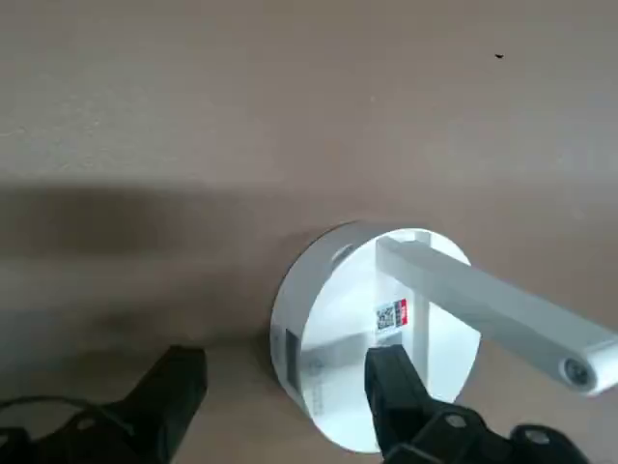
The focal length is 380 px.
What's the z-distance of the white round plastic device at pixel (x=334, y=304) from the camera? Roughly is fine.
The camera is 17 cm from the white round plastic device at pixel (x=334, y=304).
